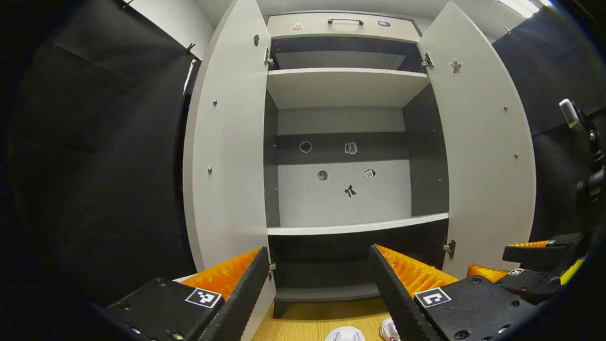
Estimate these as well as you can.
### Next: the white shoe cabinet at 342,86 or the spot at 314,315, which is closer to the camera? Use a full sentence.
Comparing how far the white shoe cabinet at 342,86 and the spot at 314,315 are from the camera, the nearer is the spot at 314,315.

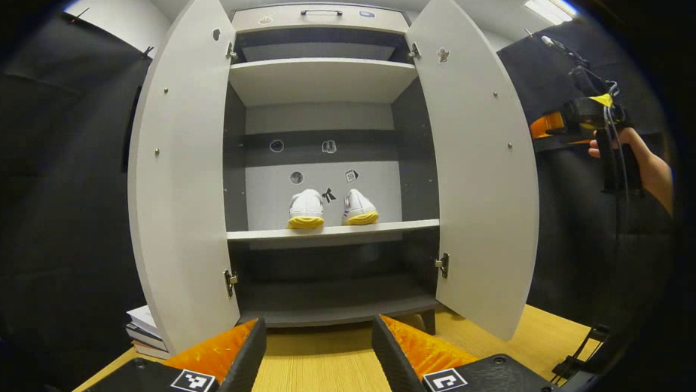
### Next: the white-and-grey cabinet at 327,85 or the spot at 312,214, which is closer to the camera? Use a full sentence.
Comparing how far the white-and-grey cabinet at 327,85 and the spot at 312,214 are from the camera, the nearer is the spot at 312,214.

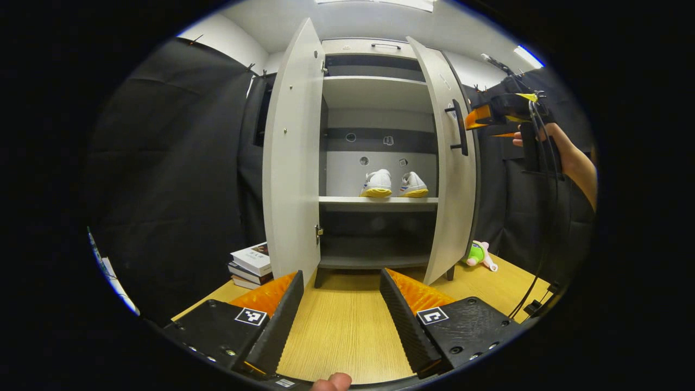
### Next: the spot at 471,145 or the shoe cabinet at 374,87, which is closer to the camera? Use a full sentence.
Comparing how far the spot at 471,145 and the shoe cabinet at 374,87 are from the camera, the nearer is the spot at 471,145.

